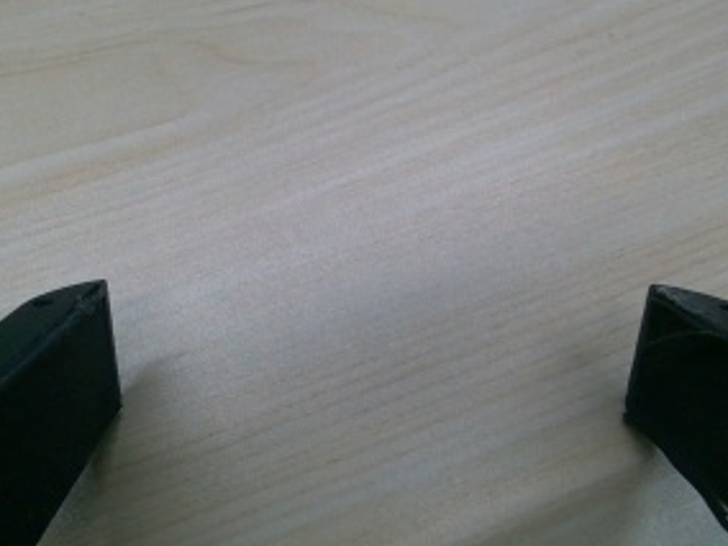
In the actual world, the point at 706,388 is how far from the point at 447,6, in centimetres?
approximately 11.4 cm

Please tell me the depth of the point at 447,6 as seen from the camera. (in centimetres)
approximately 14.9 cm

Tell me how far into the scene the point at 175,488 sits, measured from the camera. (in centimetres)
approximately 9.1 cm

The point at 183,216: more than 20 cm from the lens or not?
no

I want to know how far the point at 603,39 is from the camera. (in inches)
approximately 5.8 in

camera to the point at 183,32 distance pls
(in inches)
approximately 5.5 in

